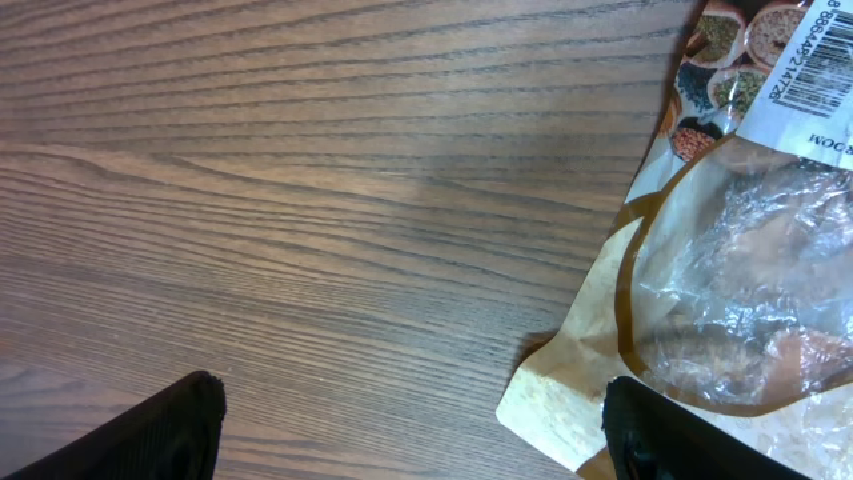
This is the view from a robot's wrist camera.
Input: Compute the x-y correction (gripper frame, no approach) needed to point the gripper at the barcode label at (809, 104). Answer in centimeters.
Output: 10.4 cm right and 5.6 cm up.
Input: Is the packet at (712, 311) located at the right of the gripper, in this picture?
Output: Yes.
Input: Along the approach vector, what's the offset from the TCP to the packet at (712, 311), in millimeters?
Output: Roughly 56 mm.
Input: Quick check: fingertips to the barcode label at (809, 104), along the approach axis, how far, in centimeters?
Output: Roughly 4.9 cm.
